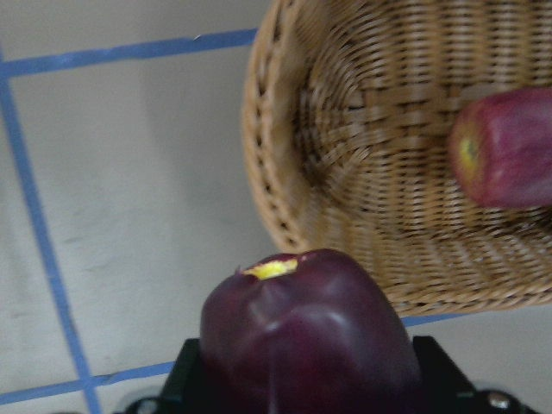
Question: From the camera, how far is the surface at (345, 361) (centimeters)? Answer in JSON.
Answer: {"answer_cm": 13.8}

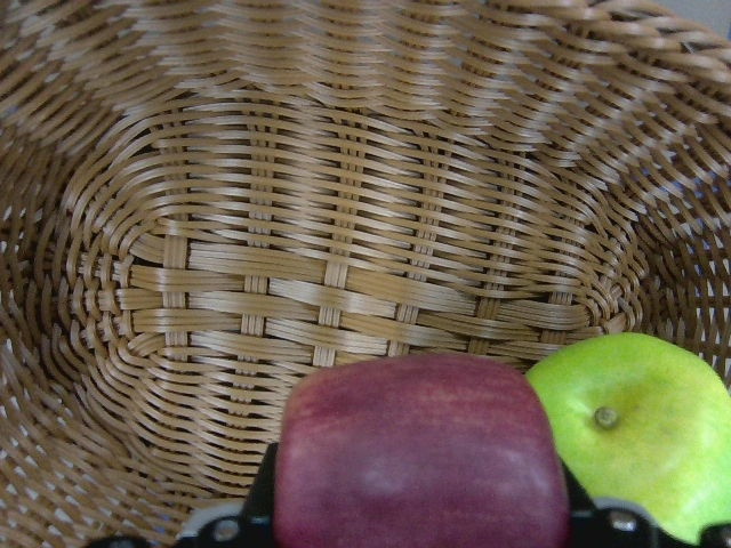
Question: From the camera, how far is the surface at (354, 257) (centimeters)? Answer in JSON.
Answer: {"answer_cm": 22.2}

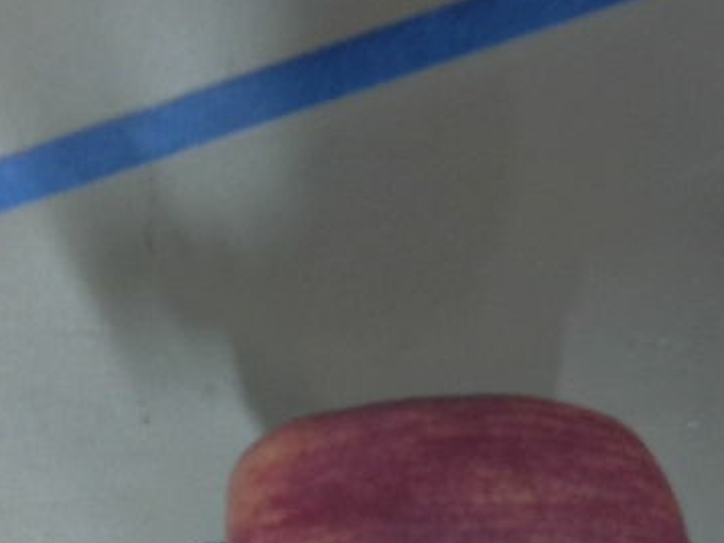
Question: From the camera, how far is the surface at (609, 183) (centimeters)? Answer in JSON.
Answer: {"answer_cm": 17.0}

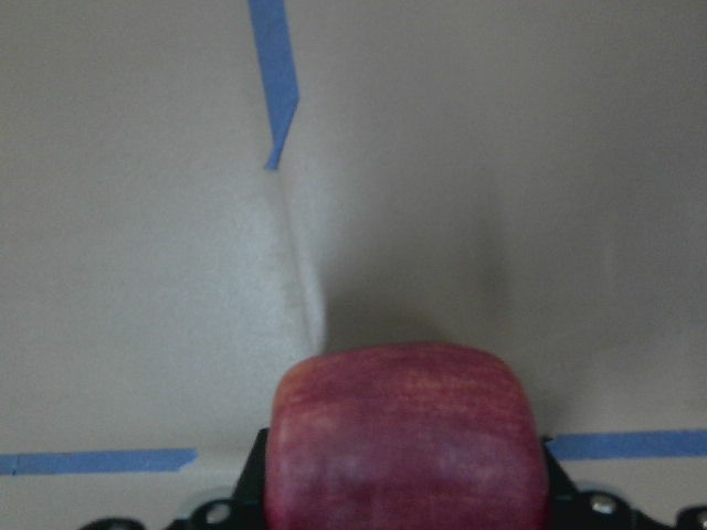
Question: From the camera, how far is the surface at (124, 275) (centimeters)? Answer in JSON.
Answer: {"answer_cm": 17.2}

